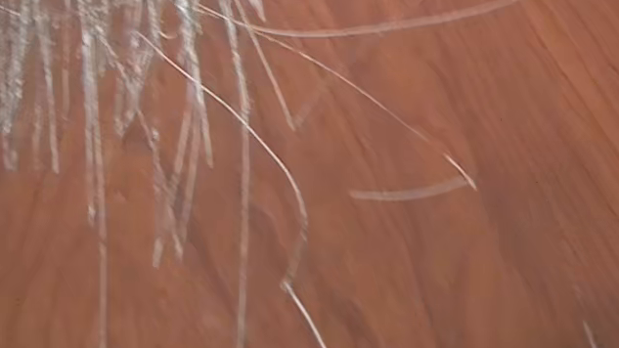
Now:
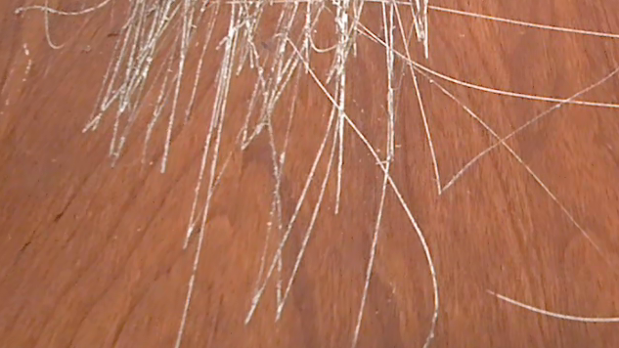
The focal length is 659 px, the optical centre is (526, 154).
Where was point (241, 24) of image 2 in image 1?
[93, 31]
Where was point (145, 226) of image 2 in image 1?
[52, 216]
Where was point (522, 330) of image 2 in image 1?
[372, 215]
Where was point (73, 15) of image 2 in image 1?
out of view
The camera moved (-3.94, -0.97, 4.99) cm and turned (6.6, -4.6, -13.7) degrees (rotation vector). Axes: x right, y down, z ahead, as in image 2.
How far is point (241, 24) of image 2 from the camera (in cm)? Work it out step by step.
In image 1: (93, 31)
Lens distortion: small, but non-square pixels can throw off triangulation
Depth by eye ≈ 23.8 cm
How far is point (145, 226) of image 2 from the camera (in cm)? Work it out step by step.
In image 1: (52, 216)
Lens distortion: small
With the camera's turn undone = (52, 216) rotated by (-6.6, 4.6, 13.7) degrees = (115, 184)
Disparity in y = 184 − 226 = -42 px
Pixels from centre = 184 − 154 = 30 px
Depth = (focal length × move down − pixels from centre × move ahead) / disparity = (659 × (-0.97) − 30 × 4.99) / (-42) = (-639.23 − 149.7) / (-42) = -788.93 / (-42) = 18.8 cm
